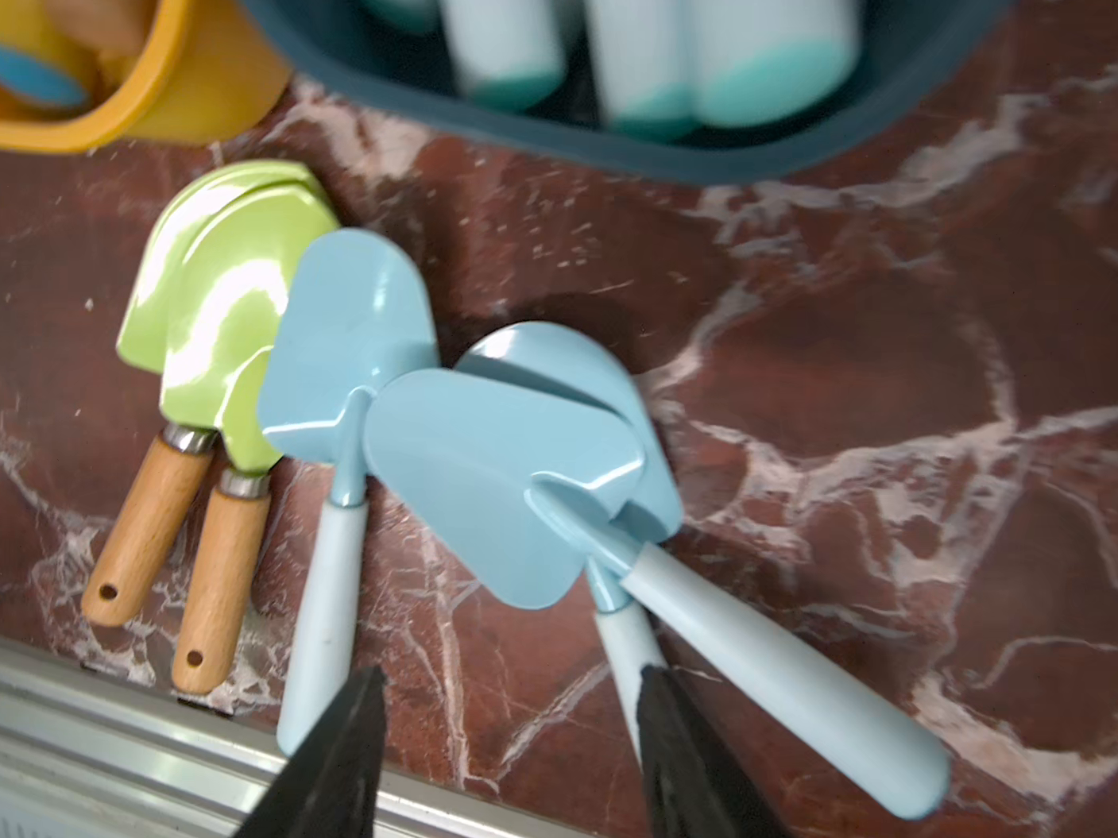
Need to know how long the light wooden handle at <172, 471> is before moving on. I need it in metres.
Answer: 0.078m
What distance is the white handle at <326, 610> from the camera at? I need it in metres.
Answer: 0.211m
Compute the depth of the light wooden handle at <172, 471> in camera coordinates. I need it in metres.
Answer: 0.214m
What's the straight distance from the white handle at <326, 610> over to the light wooden handle at <172, 471>? I need it in metres.
Answer: 0.081m
Work out how far the light blue shovel at <358, 329> is from the camera's viewpoint. I need it in metres.
Answer: 0.183m
